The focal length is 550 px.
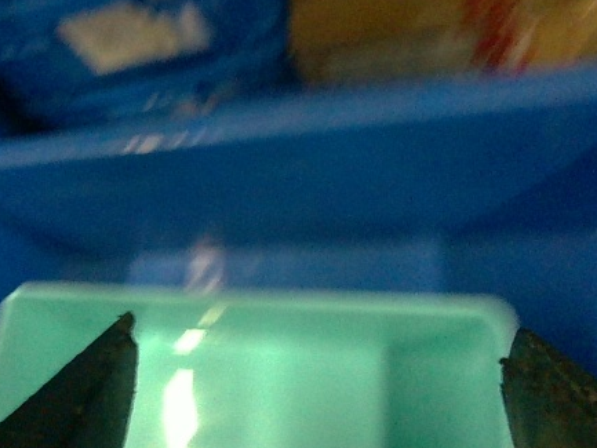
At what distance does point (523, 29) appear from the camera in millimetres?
475

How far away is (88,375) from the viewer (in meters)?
0.080

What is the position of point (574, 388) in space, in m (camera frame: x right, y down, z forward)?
(0.041, 0.025, 0.085)

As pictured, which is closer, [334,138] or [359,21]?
[334,138]

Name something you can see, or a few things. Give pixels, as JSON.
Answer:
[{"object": "blue box", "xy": [368, 177]}]

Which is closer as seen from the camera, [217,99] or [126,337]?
[126,337]

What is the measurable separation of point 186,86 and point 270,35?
0.349 feet

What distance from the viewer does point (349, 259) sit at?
0.406 meters

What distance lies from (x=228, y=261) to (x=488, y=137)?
23.0 cm

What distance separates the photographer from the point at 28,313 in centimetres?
36.5

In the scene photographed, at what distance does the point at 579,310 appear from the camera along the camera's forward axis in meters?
0.360

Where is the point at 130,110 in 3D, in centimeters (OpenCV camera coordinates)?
(-18.5, -12.5, 59.6)

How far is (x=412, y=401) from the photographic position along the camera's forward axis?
1.190 feet

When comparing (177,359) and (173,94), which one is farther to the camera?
(173,94)

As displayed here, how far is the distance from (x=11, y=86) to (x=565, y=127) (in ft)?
1.727

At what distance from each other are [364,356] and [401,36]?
28.5 cm

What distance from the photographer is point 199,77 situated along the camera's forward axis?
553 millimetres

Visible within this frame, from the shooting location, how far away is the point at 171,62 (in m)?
0.537
